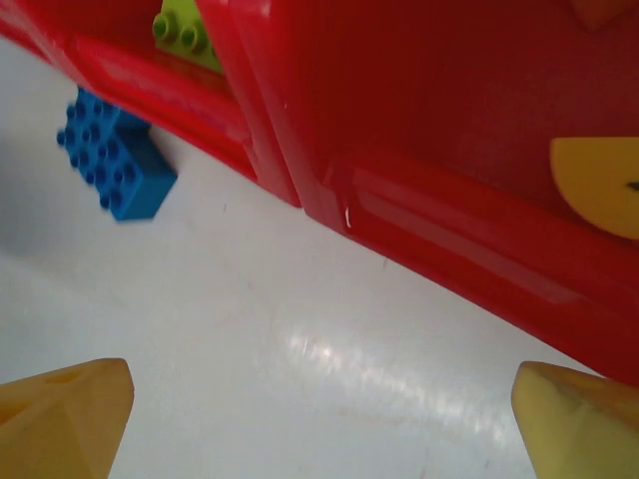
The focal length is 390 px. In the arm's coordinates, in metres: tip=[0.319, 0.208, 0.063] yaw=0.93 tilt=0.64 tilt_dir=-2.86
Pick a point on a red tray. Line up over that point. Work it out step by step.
Red tray: at (442, 157)
Spot straight below the gripper: (395, 324)
Error right in the picture ≈ 0.015 m
Error up in the picture ≈ 0.056 m
Picture right, in the arm's axes = (cos(yaw), sin(yaw)) = (cos(0.93), sin(0.93)) = (0.598, 0.802)
Picture up, in the arm's axes = (-sin(yaw), cos(yaw)) = (-0.802, 0.598)
Move = error right × picture right + error up × picture up = 0.015 × (0.598, 0.802) + 0.056 × (-0.802, 0.598) = (-0.036, 0.046) m
Target = tip + move = (0.319, 0.208) + (-0.036, 0.046) = (0.283, 0.254) m
Length of the move = √((-0.036)² + 0.046²) = 0.058 m
Lined up to begin with (within 0.02 m)? 0.058 ≥ 0.02, so no
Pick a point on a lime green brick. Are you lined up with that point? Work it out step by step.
Lime green brick: at (181, 35)
Spot straight below the gripper: (395, 324)
Error right in the picture ≈ -0.072 m
Error up in the picture ≈ 0.102 m
Picture right, in the arm's axes = (cos(yaw), sin(yaw)) = (cos(0.93), sin(0.93)) = (0.598, 0.802)
Picture up, in the arm's axes = (-sin(yaw), cos(yaw)) = (-0.802, 0.598)
Move = error right × picture right + error up × picture up = -0.072 × (0.598, 0.802) + 0.102 × (-0.802, 0.598) = (-0.125, 0.003) m
Target = tip + move = (0.319, 0.208) + (-0.125, 0.003) = (0.194, 0.211) m
Length of the move = √((-0.125)² + 0.003²) = 0.125 m
Lined up (within 0.02 m)? 0.125 ≥ 0.02, so no
